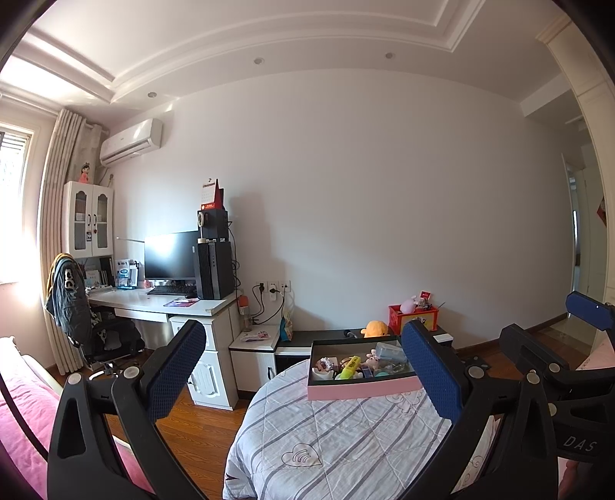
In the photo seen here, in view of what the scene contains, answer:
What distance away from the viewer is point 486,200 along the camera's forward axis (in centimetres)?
159.0

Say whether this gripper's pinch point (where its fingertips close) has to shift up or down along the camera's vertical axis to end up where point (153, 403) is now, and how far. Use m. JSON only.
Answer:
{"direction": "down", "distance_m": 0.019}

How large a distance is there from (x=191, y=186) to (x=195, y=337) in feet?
6.522

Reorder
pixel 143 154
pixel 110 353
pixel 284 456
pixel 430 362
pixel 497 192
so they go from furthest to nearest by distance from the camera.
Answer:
pixel 143 154
pixel 497 192
pixel 110 353
pixel 284 456
pixel 430 362

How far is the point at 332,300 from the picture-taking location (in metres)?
1.712

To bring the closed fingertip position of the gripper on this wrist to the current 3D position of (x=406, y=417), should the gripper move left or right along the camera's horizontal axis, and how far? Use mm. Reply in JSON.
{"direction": "right", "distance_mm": 220}

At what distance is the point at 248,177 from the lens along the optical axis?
68.50 inches

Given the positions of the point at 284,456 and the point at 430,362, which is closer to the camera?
the point at 430,362

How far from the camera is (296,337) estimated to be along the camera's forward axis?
63.48 inches

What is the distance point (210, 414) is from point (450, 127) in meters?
2.945

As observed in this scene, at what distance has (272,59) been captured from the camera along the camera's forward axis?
147.5cm

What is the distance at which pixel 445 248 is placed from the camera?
1637mm

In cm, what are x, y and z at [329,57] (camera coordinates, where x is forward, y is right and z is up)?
(148.3, 23.1, 164.3)

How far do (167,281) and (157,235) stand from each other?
1.269 feet

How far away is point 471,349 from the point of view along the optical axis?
161.4 cm

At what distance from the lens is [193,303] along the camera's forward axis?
1354 mm

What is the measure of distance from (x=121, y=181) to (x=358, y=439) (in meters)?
2.731

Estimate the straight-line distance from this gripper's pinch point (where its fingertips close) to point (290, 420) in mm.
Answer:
425

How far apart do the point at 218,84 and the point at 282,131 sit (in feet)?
2.942

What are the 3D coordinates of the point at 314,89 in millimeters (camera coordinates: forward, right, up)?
(1680, 113, 1398)

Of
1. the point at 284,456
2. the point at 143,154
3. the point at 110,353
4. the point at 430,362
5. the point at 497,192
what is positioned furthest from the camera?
the point at 143,154

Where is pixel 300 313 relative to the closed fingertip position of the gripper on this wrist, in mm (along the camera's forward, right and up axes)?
(1601, -10, -415)

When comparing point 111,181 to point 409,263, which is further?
point 111,181

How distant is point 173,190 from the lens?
179.4 centimetres

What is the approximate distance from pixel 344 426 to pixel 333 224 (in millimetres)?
1441

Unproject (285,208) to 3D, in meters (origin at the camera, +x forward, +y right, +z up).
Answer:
(1.723, -0.121, 0.326)

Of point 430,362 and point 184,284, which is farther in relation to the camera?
point 184,284
